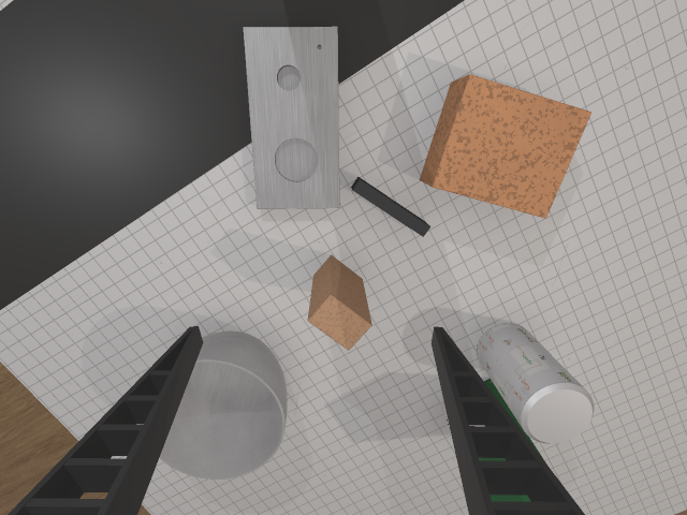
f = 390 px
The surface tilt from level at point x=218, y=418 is 69 deg.
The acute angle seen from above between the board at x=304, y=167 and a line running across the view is 90 deg.
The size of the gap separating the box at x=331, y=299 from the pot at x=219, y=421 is 0.084 m.
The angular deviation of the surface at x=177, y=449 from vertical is 3 deg.
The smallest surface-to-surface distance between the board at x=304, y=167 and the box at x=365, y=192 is 0.012 m.
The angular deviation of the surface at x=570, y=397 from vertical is 90 deg.
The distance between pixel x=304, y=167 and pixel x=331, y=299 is 0.143 m.
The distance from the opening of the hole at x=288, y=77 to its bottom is 0.008 m.
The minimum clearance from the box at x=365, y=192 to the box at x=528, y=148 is 0.031 m.
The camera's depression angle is 72 deg.
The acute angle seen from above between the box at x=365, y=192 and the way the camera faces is 52 deg.
